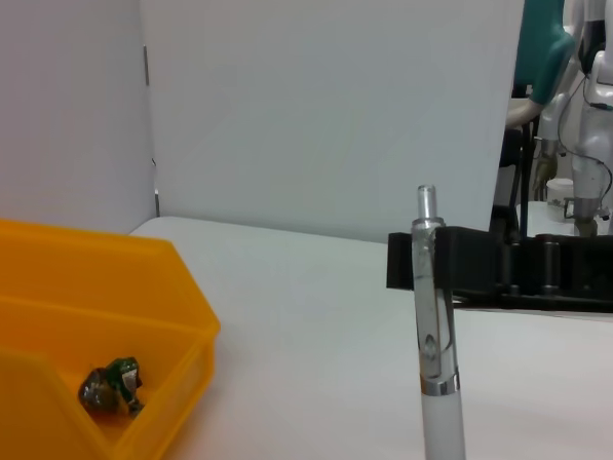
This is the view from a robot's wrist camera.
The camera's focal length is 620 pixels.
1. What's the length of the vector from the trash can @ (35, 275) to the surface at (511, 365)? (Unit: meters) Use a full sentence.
A straight line from the trash can @ (35, 275) to the surface at (511, 365) would be 0.372 m long.
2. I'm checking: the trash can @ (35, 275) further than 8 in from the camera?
Yes.
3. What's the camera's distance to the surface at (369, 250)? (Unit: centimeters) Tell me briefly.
The surface at (369, 250) is at a depth of 70.5 cm.
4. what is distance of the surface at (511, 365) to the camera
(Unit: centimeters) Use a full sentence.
Looking through the camera, the surface at (511, 365) is about 51.0 cm away.
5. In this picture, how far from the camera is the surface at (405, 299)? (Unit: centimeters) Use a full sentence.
The range from the camera to the surface at (405, 299) is 60.4 cm.
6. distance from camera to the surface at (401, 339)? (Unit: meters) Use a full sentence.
Looking through the camera, the surface at (401, 339) is about 0.540 m away.
